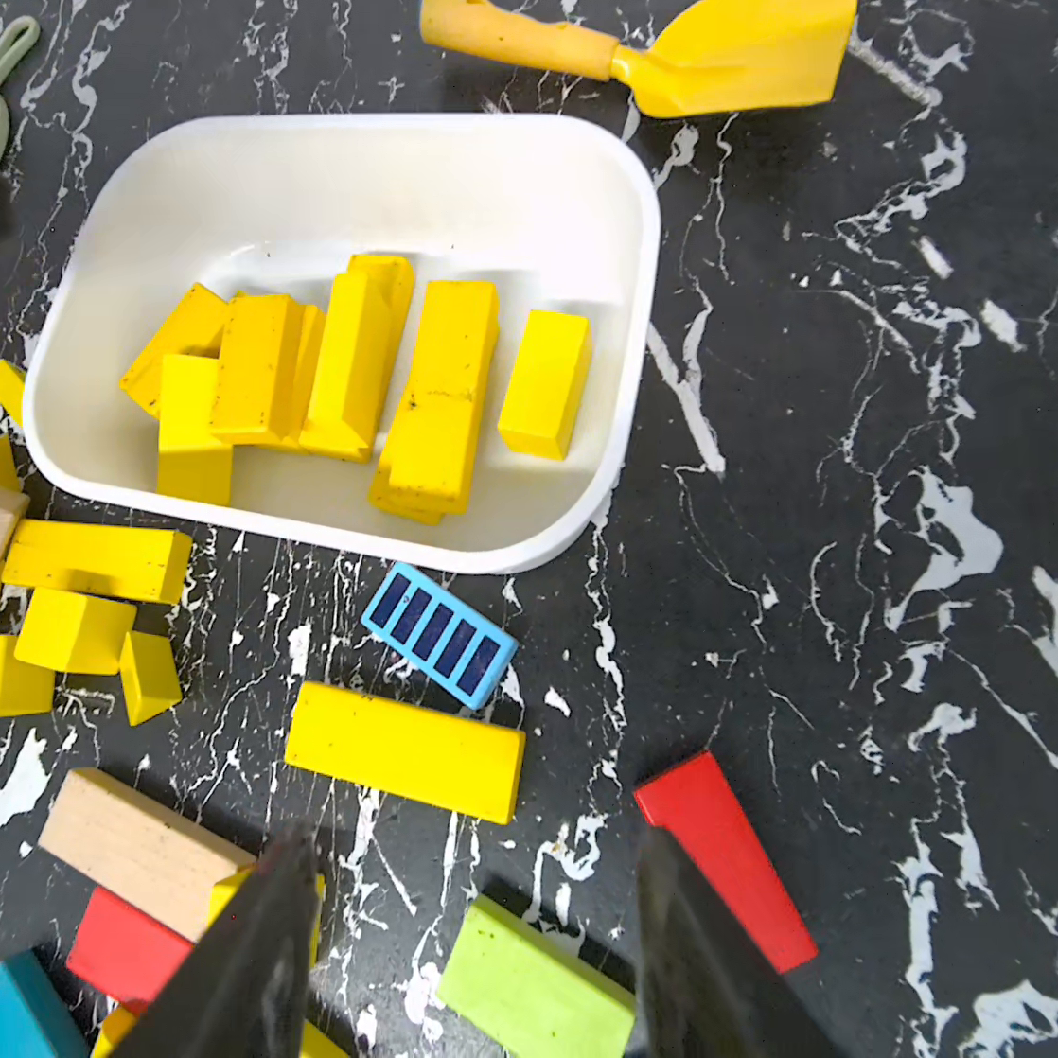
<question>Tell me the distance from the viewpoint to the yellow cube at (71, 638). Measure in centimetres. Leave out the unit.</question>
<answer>26.7</answer>
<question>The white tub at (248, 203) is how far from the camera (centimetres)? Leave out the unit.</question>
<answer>30.9</answer>
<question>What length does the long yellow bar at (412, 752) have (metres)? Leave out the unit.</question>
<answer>0.091</answer>
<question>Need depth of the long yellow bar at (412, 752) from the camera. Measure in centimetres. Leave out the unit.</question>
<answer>23.8</answer>
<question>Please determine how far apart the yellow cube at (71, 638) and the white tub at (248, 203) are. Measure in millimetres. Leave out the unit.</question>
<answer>201</answer>
